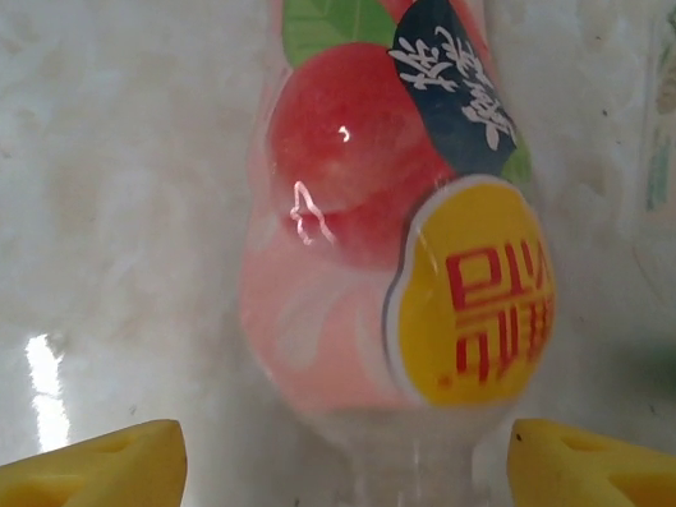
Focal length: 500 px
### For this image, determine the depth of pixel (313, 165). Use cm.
9.1

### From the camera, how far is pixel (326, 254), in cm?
8.8

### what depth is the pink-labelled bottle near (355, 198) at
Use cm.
8.8

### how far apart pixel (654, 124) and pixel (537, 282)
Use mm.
101

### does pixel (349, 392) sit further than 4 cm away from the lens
Yes.

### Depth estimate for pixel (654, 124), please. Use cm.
15.4

